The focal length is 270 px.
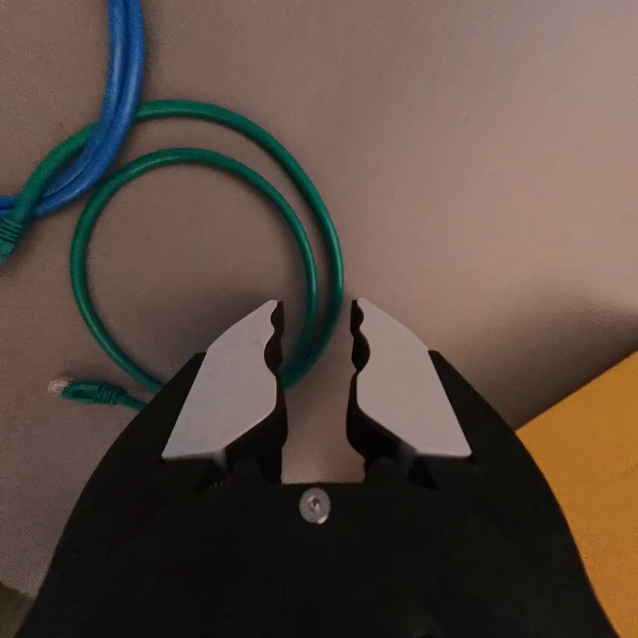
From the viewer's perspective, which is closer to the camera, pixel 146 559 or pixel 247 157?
pixel 146 559

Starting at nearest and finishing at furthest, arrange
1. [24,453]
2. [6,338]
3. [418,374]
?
1. [418,374]
2. [6,338]
3. [24,453]

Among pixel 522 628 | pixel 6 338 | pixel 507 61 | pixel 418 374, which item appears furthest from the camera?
pixel 6 338

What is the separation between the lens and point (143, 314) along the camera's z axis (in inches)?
6.41

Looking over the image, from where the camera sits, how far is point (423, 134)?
5.31 inches

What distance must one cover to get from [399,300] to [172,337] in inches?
5.52

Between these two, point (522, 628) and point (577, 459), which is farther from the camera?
point (577, 459)

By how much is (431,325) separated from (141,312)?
6.91 inches

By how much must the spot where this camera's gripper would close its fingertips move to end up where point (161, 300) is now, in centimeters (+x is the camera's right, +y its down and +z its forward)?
(-9.3, -0.4, 1.5)

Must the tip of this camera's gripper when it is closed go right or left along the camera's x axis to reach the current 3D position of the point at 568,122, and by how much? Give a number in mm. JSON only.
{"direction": "right", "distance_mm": 125}

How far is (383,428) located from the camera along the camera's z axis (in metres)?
0.068

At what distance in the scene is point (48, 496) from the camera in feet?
0.666

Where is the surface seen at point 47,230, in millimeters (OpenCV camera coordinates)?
(-153, -50, 150)

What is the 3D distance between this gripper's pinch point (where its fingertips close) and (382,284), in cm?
4.2

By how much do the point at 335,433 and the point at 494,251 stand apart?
149 millimetres

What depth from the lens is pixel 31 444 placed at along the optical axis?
19.0 cm

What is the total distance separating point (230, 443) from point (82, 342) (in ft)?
0.540

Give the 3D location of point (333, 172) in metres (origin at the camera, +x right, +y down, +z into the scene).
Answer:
(0.007, -0.077, 0.140)

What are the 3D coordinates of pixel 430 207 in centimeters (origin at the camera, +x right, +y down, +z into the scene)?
(6.0, -6.0, 14.4)

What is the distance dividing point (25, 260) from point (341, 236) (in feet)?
0.600

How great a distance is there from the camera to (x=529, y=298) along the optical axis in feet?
0.510

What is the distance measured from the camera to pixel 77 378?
175 mm

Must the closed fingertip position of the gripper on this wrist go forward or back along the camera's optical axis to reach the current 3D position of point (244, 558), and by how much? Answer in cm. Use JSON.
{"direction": "back", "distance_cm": 10.2}

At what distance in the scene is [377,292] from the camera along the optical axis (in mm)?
157

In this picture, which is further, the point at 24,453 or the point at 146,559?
the point at 24,453

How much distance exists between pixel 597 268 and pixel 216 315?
0.220 m

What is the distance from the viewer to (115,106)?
123 mm
